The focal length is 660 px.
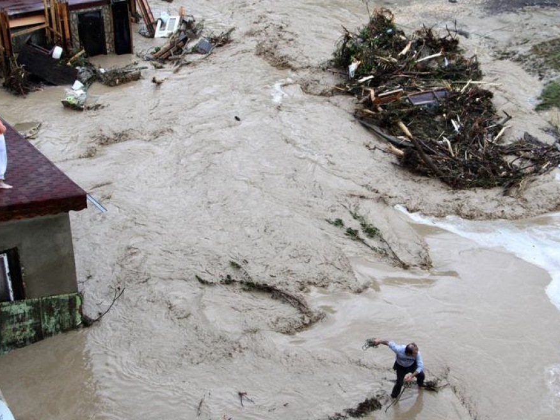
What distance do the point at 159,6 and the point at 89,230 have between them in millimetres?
14847

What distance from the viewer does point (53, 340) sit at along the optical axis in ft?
34.3

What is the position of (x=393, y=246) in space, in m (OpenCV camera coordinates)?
(2.27, 0.73, 13.10)

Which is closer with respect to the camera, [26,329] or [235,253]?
[26,329]

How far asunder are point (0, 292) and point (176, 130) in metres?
7.95

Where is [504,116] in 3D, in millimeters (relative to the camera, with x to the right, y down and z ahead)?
(6145, -2555, 17903)

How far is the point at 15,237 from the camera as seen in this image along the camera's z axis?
9546 millimetres

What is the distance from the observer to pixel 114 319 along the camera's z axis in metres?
11.0

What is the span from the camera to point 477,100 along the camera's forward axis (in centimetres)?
1774

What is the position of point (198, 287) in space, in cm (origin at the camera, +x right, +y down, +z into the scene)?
(-144, 137, 1174)

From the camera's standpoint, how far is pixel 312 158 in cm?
1564

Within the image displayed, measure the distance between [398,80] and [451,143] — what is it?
3.04 metres

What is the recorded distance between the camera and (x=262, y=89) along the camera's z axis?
752 inches

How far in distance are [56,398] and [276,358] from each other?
327 cm

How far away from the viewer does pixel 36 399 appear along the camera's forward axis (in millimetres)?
9627

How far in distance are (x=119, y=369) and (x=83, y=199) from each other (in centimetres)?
271

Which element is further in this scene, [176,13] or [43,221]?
[176,13]

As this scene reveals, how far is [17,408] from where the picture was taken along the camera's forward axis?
9.45 metres

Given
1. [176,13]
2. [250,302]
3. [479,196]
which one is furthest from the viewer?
[176,13]

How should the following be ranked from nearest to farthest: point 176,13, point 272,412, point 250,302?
point 272,412, point 250,302, point 176,13

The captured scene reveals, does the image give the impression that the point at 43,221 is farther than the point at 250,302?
No

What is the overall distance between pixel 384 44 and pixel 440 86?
2.73 m

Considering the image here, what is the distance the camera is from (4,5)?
66.9ft
